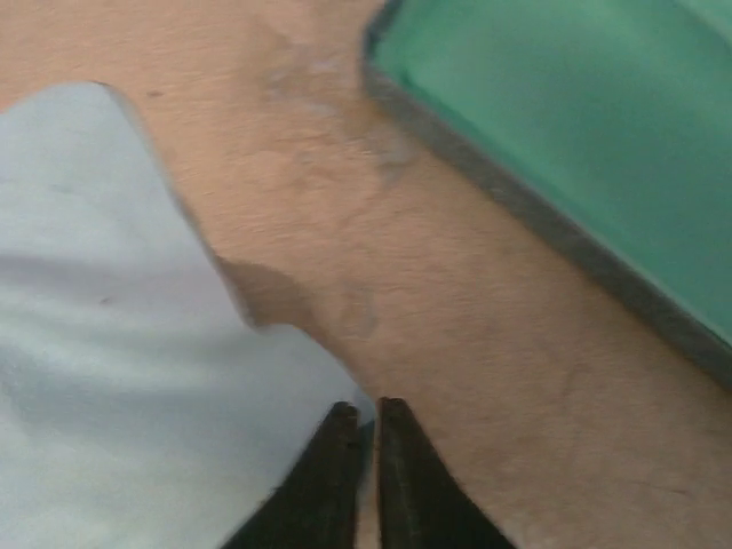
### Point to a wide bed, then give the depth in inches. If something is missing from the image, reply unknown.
unknown

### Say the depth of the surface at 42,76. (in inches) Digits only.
4.3

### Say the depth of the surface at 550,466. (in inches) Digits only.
4.4

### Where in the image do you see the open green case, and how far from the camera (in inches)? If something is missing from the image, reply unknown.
572,114, 4.6 inches

